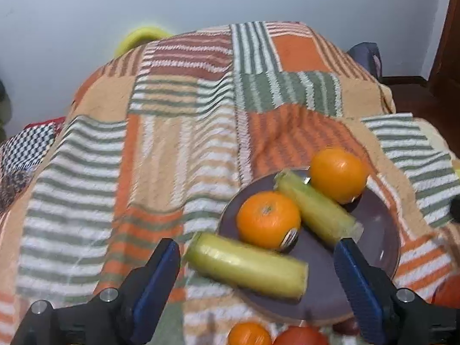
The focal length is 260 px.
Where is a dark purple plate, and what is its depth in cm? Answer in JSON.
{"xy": [378, 236], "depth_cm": 26.1}
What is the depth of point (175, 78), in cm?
45.9
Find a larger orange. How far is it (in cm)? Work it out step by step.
Location: (338, 175)
Edges: (310, 163), (365, 187)
Span in pixels = sqrt((365 - 310)**2 + (187 - 163)**2) = 60 px
True span ~ 6.5 cm
Distance from the camera = focal length * true span / span in pixels = 260 * 6.5 / 60 = 28.2 cm
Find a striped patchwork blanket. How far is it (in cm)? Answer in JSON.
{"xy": [181, 138], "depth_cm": 39.4}
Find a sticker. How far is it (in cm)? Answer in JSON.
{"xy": [289, 239], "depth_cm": 24.3}
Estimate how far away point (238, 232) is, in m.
0.269
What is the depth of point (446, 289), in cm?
19.2
